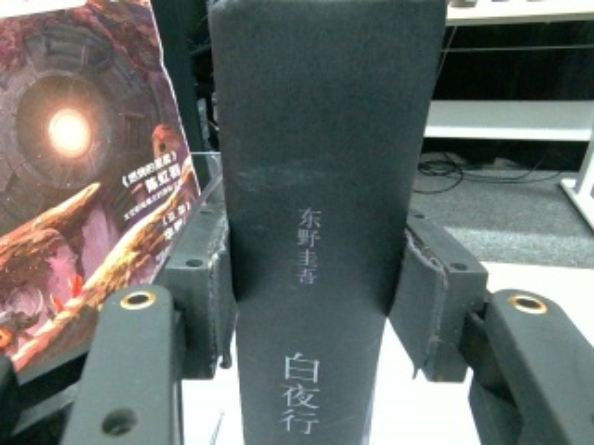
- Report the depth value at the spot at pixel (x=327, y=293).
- Roughly 0.3 feet from the viewpoint.
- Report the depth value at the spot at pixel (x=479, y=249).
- Roughly 4.8 feet from the viewpoint.
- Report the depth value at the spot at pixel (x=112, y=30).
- Roughly 0.6 feet from the viewpoint.
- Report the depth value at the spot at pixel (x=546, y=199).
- Roughly 5.7 feet from the viewpoint.
